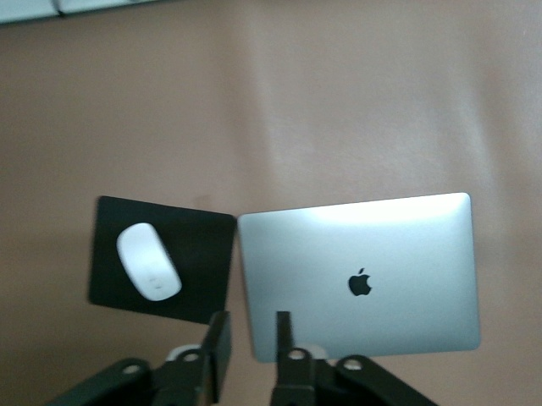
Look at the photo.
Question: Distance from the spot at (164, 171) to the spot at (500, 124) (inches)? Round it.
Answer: About 18 in.

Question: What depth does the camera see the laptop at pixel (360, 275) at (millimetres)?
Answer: About 435 mm.

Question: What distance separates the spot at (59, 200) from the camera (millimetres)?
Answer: About 471 mm.

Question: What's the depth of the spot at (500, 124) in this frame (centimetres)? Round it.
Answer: About 41 cm.

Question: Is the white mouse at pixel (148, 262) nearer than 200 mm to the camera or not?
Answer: No.

